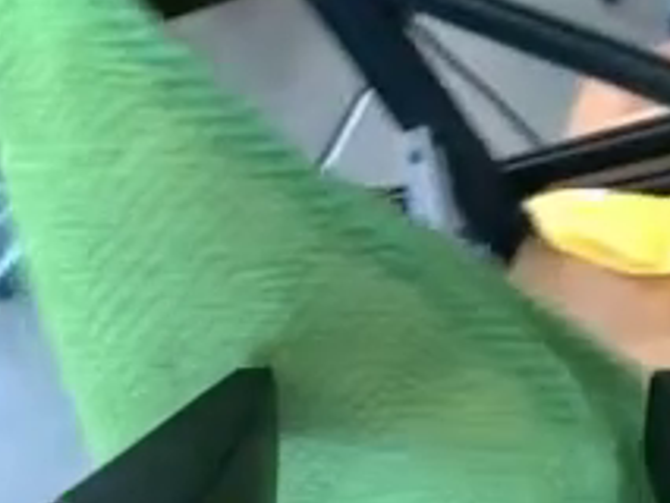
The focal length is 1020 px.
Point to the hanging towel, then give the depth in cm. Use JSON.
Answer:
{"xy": [423, 441], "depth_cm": 10.7}

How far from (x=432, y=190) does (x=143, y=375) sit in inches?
22.94

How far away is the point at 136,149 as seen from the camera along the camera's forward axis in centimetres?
10.3

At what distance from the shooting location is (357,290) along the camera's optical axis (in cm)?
10.3

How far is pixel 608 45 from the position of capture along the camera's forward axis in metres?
0.589

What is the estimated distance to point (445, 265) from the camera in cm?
10.4

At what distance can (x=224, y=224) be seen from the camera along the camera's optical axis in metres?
0.103

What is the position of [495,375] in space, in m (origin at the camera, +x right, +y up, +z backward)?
(0.016, -0.013, -0.104)

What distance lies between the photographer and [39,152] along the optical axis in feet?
0.352

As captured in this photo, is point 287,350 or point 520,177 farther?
point 520,177

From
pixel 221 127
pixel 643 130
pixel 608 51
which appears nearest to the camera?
pixel 221 127

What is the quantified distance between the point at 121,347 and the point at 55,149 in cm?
2.2

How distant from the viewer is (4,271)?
3902mm

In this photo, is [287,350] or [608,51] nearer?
[287,350]

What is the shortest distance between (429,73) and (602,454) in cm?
56.1

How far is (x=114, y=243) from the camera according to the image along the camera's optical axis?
10.7 cm

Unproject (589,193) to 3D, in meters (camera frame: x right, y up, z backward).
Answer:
(0.164, 0.037, -0.650)
